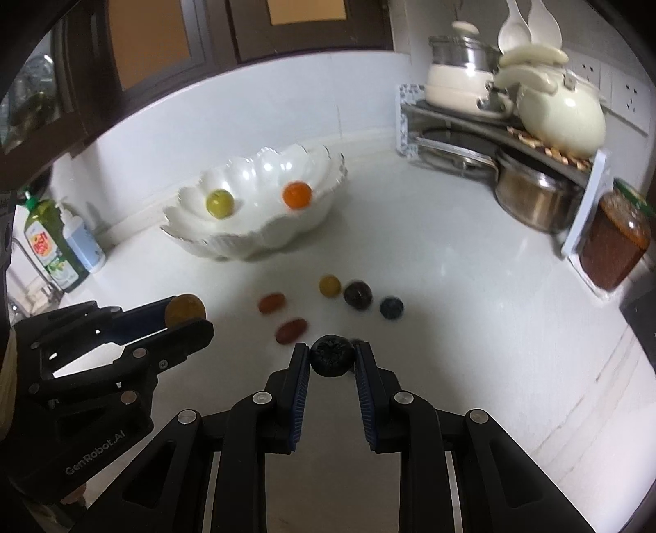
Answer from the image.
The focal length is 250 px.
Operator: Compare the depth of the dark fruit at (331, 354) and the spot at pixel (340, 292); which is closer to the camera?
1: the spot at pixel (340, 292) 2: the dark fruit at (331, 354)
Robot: 2
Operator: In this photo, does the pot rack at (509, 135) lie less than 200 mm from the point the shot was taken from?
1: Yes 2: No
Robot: 2
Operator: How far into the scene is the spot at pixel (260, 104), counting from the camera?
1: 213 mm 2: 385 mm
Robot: 2
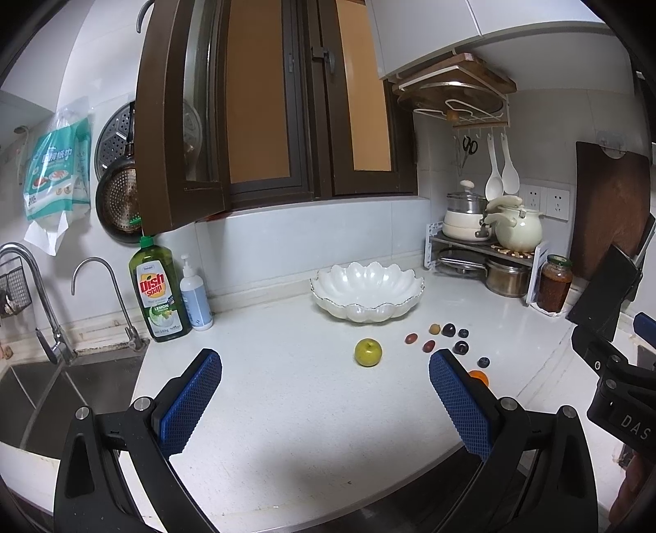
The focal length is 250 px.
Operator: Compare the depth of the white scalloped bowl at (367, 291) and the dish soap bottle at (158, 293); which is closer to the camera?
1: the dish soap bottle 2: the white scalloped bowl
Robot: 1
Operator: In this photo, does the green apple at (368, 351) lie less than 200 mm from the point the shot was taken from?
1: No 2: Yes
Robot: 1
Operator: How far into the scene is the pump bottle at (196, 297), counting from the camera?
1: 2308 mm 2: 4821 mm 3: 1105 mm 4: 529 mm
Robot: 4
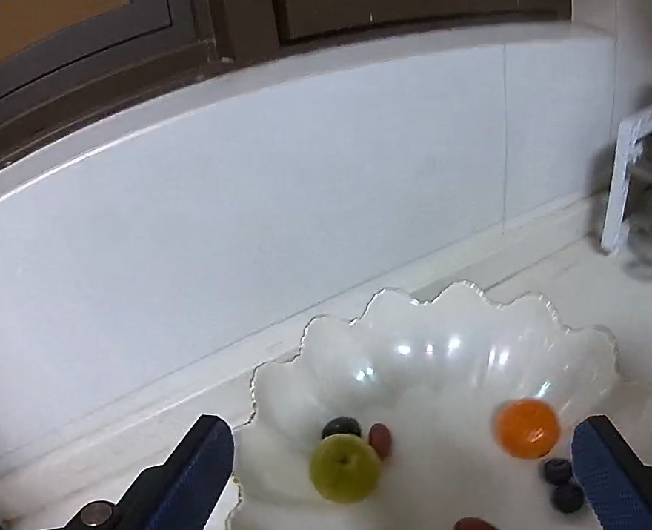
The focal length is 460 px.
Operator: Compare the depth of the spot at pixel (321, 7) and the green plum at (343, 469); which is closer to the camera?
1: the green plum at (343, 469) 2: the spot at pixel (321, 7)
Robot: 1
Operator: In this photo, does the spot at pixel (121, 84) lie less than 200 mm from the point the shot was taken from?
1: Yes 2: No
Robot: 2
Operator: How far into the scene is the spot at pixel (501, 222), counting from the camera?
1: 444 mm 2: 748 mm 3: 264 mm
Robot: 1
